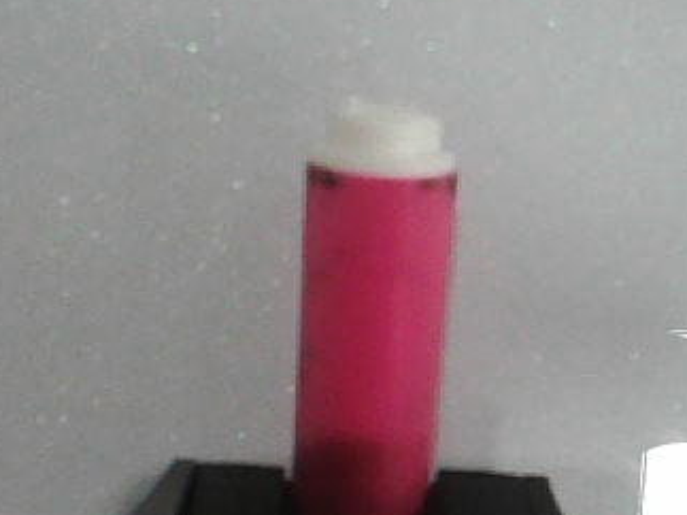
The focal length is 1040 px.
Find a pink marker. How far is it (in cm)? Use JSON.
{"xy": [381, 177], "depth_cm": 9.2}
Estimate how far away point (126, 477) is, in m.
0.122
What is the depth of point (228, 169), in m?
0.113
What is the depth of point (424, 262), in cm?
9.5
